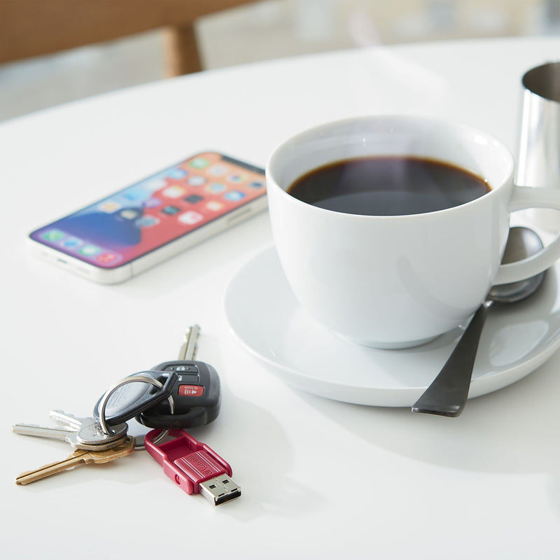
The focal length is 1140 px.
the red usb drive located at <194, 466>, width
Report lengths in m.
Around 0.019m.
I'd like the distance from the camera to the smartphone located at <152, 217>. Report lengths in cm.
Around 62.9cm.
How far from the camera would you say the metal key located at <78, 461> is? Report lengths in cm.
Around 45.8cm.
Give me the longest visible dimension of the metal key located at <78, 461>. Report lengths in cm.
Around 5.0cm.
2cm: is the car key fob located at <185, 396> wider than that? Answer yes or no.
Yes.
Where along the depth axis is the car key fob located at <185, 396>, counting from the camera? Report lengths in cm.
Around 46.9cm.
